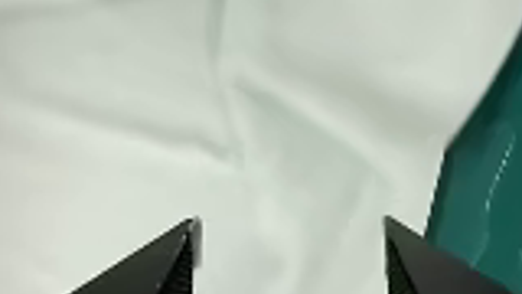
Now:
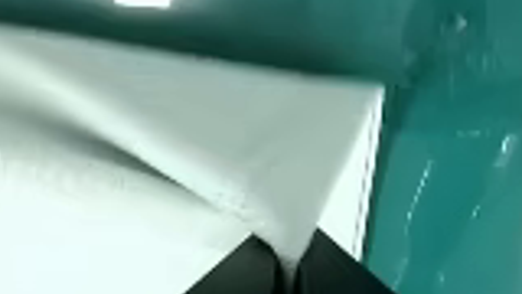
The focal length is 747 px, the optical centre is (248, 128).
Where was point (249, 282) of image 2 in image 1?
on the gripper
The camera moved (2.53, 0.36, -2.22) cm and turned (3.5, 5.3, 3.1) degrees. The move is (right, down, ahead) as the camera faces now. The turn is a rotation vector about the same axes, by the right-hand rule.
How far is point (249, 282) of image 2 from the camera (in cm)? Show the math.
Match in image 1: it moves with the camera, so can't triangulate
Estimated depth ≈ 13.1 cm
